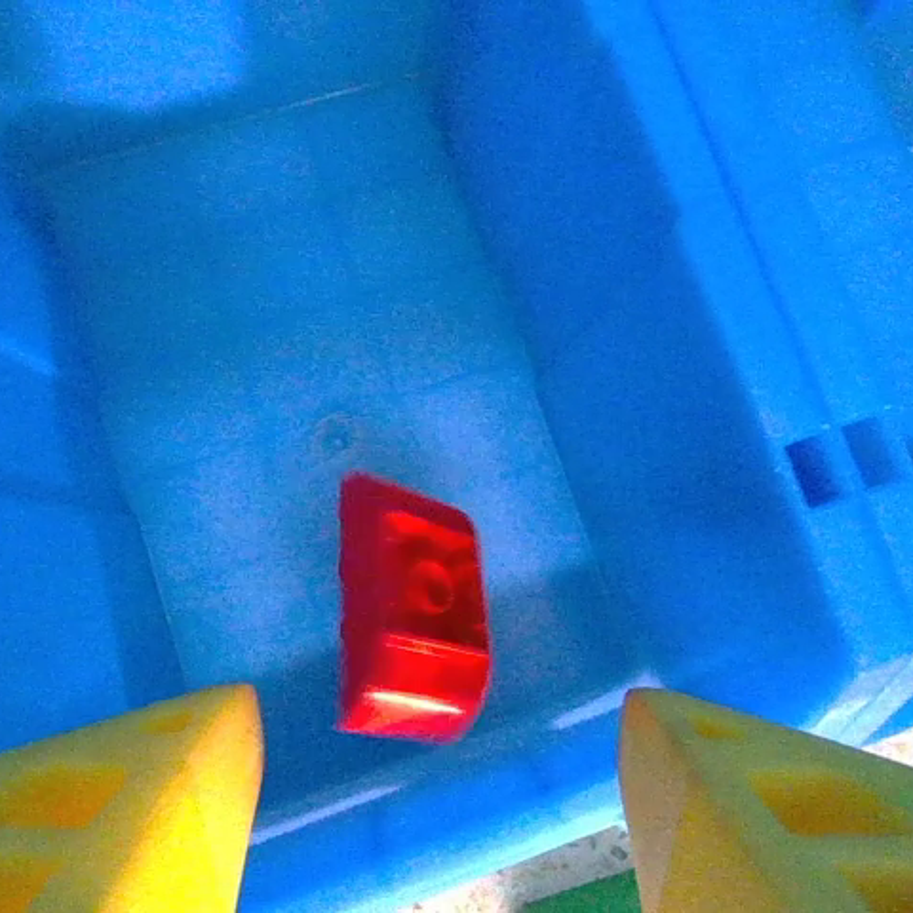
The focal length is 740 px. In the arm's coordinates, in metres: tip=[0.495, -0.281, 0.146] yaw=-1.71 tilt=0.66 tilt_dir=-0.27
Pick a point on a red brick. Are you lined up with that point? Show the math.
Red brick: pixel (413, 609)
Where the gripper would land, going straight down: (406, 667)
Gap right in the picture ≈ 0.002 m
Gap up in the picture ≈ 0.012 m
Picture right, in the arm's axes = (cos(yaw), sin(yaw)) = (cos(-1.71), sin(-1.71)) = (-0.139, -0.990)
Picture up, in the arm's axes = (-sin(yaw), cos(yaw)) = (0.990, -0.139)
Move = gap right · picture right + gap up · picture up = 0.002 · (-0.139, -0.990) + 0.012 · (0.990, -0.139) = (0.012, -0.004) m
New position = tip + move = (0.495, -0.281) + (0.012, -0.004) = (0.507, -0.285) m
Distance to move = √(0.012² + (-0.004)²) = 0.013 m
Lined up (within 0.02 m)? 0.013 < 0.02, so yes
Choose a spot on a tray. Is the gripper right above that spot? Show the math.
Tray: pixel (714, 379)
Where the gripper would land, going straight down: (406, 667)
Gap right in the picture ≈ 0.051 m
Gap up in the picture ≈ 0.054 m
Picture right, in the arm's axes = (cos(yaw), sin(yaw)) = (cos(-1.71), sin(-1.71)) = (-0.139, -0.990)
Picture up, in the arm's axes = (-sin(yaw), cos(yaw)) = (0.990, -0.139)
Move = gap right · picture right + gap up · picture up = 0.051 · (-0.139, -0.990) + 0.054 · (0.990, -0.139) = (0.046, -0.058) m
New position = tip + move = (0.495, -0.281) + (0.046, -0.058) = (0.541, -0.339) m
Distance to move = √(0.046² + (-0.058)²) = 0.074 m
Lined up (within 0.02 m)? 0.074 ≥ 0.02, so no
